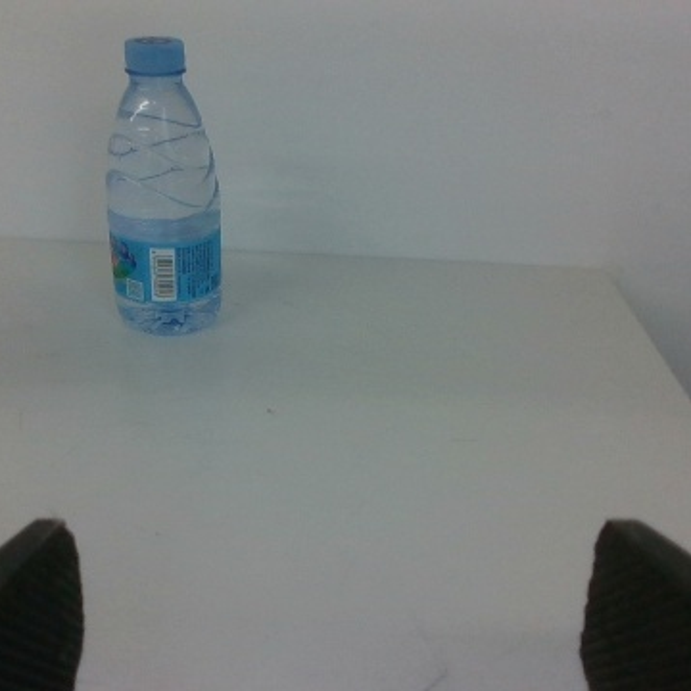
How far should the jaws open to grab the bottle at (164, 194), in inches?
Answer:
2.4 inches.
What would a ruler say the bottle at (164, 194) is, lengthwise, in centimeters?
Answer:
16.9 centimeters.
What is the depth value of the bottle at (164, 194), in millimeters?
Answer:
485 millimeters.
